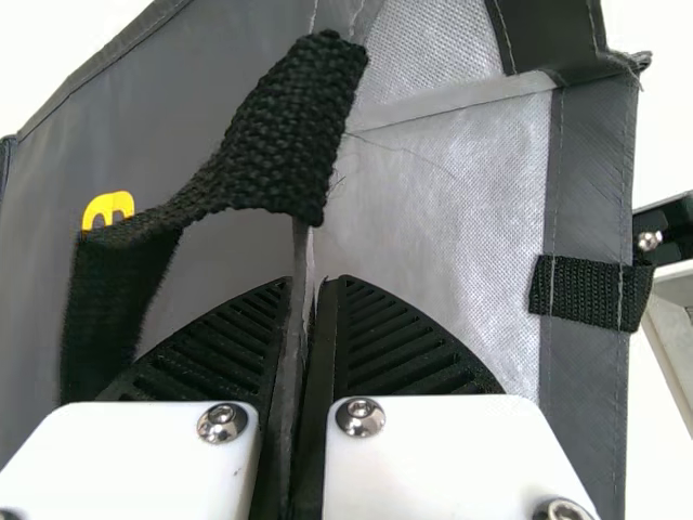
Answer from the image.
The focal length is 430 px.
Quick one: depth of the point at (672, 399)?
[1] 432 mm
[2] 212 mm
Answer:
[1] 432 mm
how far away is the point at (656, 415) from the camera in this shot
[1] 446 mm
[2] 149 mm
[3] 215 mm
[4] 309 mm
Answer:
[1] 446 mm
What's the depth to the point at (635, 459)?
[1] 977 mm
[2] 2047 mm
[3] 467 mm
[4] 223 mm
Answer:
[3] 467 mm
